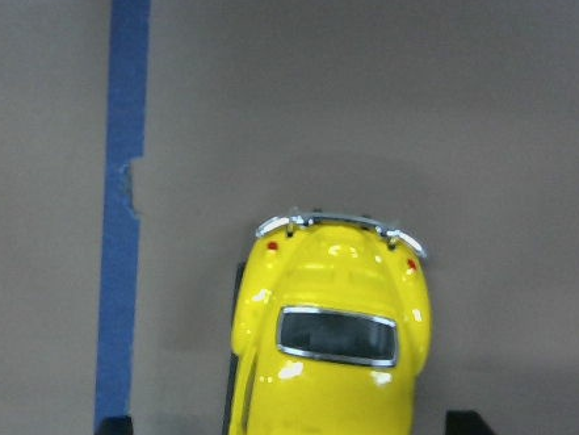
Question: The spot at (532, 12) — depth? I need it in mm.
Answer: 154 mm or so.

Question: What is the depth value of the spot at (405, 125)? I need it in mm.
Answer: Approximately 158 mm.

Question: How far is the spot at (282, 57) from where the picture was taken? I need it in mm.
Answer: Its depth is about 155 mm.

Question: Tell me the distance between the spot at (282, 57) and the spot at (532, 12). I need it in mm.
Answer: Looks like 62 mm.

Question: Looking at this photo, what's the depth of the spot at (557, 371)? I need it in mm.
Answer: Depth: 169 mm.

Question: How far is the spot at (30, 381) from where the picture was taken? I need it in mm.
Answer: Estimated at 169 mm.

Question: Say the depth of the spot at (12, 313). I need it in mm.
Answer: I'd estimate 166 mm.

